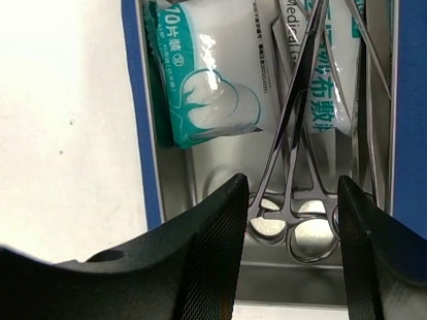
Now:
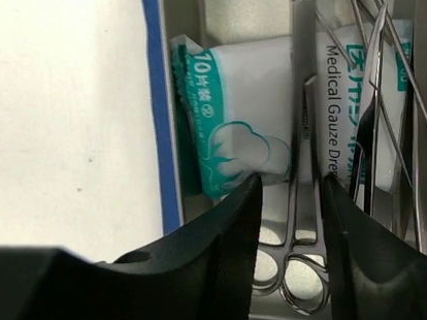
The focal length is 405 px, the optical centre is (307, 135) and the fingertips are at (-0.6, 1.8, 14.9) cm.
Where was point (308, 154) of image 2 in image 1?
[275, 99]
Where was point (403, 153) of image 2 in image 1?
[357, 96]
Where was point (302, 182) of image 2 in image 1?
[270, 128]
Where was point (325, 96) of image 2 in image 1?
[286, 43]
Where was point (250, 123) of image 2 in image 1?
[219, 70]
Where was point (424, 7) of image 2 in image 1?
out of view
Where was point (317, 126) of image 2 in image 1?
[281, 71]
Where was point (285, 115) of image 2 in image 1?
[250, 63]
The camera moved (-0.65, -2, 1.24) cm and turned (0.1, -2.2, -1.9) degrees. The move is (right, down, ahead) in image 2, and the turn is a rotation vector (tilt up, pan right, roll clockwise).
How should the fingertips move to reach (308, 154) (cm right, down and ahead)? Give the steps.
Same point in image 1: (275, 99)
Lens distortion: small
With the camera's turn undone = (275, 99) rotated by (-0.1, 2.2, 1.9) degrees = (292, 99)
Shift in y = 99 - 154 = -55 px
Pixels from centre = 99 - 135 = -36 px
Depth = (focal length * move down - pixels from centre * move ahead) / shift = (405 * (-2) - (-36) * 1.24) / (-55) = (-810 - (-44.64)) / (-55) = -765.36 / (-55) = 13.9 cm
Right of the camera = (x - centre x) * depth / focal length = (308 - 307) * 13.9 / 405 = 0.0 cm
Down from the camera = (y - centre y) * depth / focal length = (154 - 135) * 13.9 / 405 = 0.7 cm
Offset = (right, down, depth) - fingertips = (0.0, 0.7, 13.9) - (-0.6, 1.8, 14.9) = (0.6, -1.1, -1.0) cm
If I closed now, would that point be between the fingertips? maybe
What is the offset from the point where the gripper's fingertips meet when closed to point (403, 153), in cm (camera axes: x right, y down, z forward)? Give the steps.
Same point in image 1: (357, 96)
Lens distortion: small
With the camera's turn undone = (357, 96) rotated by (-0.1, 2.2, 1.9) degrees = (374, 98)
Shift in y = 98 - 153 = -55 px
Pixels from centre = 98 - 135 = -37 px
Depth = (focal length * move down - pixels from centre * move ahead) / shift = (405 * (-2) - (-37) * 1.24) / (-55) = (-810 - (-45.88)) / (-55) = -764.12 / (-55) = 13.9 cm
Right of the camera = (x - centre x) * depth / focal length = (403 - 307) * 13.9 / 405 = 3.3 cm
Down from the camera = (y - centre y) * depth / focal length = (153 - 135) * 13.9 / 405 = 0.6 cm
Offset = (right, down, depth) - fingertips = (3.3, 0.6, 13.9) - (-0.6, 1.8, 14.9) = (3.9, -1.2, -1.0) cm
If I closed now, would that point be between the fingertips? maybe
